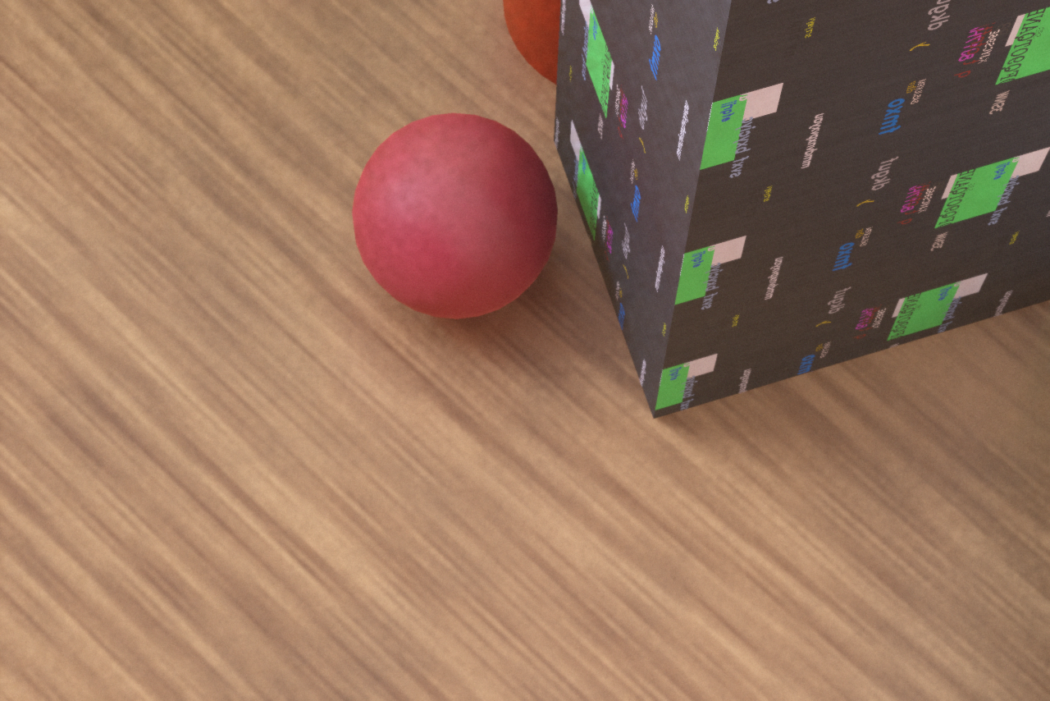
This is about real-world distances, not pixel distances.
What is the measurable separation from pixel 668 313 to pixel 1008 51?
0.09 m

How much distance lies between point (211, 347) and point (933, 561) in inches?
5.81

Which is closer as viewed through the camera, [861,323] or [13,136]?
[861,323]

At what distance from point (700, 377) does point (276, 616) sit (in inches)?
3.64

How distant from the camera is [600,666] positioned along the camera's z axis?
0.45m

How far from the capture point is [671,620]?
1.482ft

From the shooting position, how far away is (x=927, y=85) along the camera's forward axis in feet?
1.17

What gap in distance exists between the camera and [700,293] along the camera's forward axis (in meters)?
0.41

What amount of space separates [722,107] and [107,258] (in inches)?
6.98

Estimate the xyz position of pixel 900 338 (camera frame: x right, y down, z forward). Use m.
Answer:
(0.074, -0.002, 0.468)

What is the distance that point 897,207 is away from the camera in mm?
401

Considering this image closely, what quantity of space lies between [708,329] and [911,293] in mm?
44

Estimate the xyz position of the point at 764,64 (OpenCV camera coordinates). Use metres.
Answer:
(0.034, -0.040, 0.332)

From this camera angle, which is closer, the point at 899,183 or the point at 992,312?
the point at 899,183

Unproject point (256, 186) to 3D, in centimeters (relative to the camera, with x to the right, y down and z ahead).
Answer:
(-5.5, -3.3, 48.3)

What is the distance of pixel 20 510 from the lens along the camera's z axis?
1.503 ft

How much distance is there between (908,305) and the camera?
451mm

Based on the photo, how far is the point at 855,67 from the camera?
343mm

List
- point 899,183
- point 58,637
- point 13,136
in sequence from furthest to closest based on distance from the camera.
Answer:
1. point 13,136
2. point 58,637
3. point 899,183

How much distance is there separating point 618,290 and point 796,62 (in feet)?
0.43

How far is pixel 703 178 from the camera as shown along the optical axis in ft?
1.19

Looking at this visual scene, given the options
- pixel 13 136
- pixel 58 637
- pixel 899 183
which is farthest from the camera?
pixel 13 136

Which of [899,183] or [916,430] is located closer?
[899,183]
